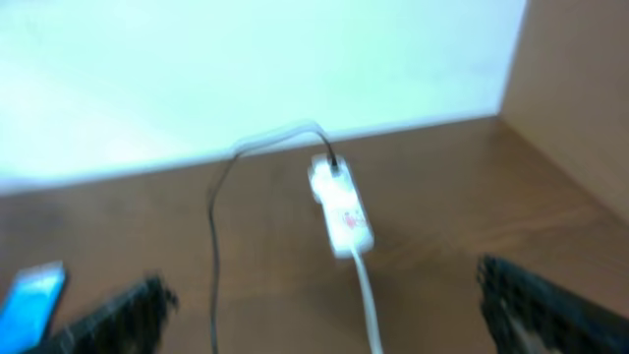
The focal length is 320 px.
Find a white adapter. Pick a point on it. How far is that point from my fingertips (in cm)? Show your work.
Where the fingertips would meet: pixel (310, 292), depth ≈ 9.5 cm
White adapter: pixel (335, 191), depth ≈ 55.3 cm
Forward = object depth − fingertip depth = 55.3 − 9.5 = 45.8 cm
Right of the fingertips ≈ 4.2 cm
Down from the fingertips ≈ -0.7 cm
Distance = √(forward² + right² + down²) = √(45.8² + 4.2² + (-0.7)²) = 46.0 cm
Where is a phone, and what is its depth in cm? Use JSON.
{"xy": [40, 280], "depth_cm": 48.8}
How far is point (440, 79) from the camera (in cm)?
68.1
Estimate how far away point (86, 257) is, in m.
0.53
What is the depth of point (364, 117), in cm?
71.3
